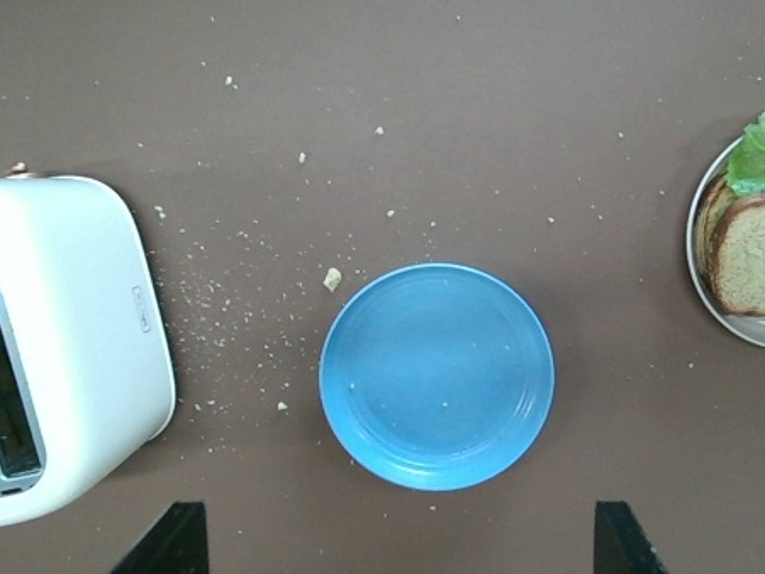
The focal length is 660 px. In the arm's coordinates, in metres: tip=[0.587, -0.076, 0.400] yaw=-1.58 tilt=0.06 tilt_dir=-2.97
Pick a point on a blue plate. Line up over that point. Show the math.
Blue plate: at (436, 374)
Going straight down, the gripper lands at: (427, 272)
Offset right in the picture ≈ 0.006 m
Offset up in the picture ≈ -0.091 m
Picture right, in the arm's axes = (cos(yaw), sin(yaw)) = (cos(-1.58), sin(-1.58)) = (-0.009, -1.000)
Picture up, in the arm's axes = (-sin(yaw), cos(yaw)) = (1.000, -0.009)
Move = offset right · picture right + offset up · picture up = 0.006 · (-0.009, -1.000) + (-0.091) · (1.000, -0.009) = (-0.091, -0.005) m
Target = tip + move = (0.587, -0.076) + (-0.091, -0.005) = (0.496, -0.081) m
Distance to move = √((-0.091)² + (-0.005)²) = 0.091 m
Lined up already (within 0.02 m)? 0.091 ≥ 0.02, so no
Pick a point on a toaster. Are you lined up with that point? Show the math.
Toaster: at (34, 362)
Going straight down, the gripper lands at: (427, 272)
Offset right in the picture ≈ -0.242 m
Offset up in the picture ≈ -0.028 m
Picture right, in the arm's axes = (cos(yaw), sin(yaw)) = (cos(-1.58), sin(-1.58)) = (-0.009, -1.000)
Picture up, in the arm's axes = (-sin(yaw), cos(yaw)) = (1.000, -0.009)
Move = offset right · picture right + offset up · picture up = -0.242 · (-0.009, -1.000) + (-0.028) · (1.000, -0.009) = (-0.026, 0.242) m
Target = tip + move = (0.587, -0.076) + (-0.026, 0.242) = (0.561, 0.166) m
Distance to move = √((-0.026)² + 0.242²) = 0.243 m
Lined up (within 0.02 m)? 0.243 ≥ 0.02, so no
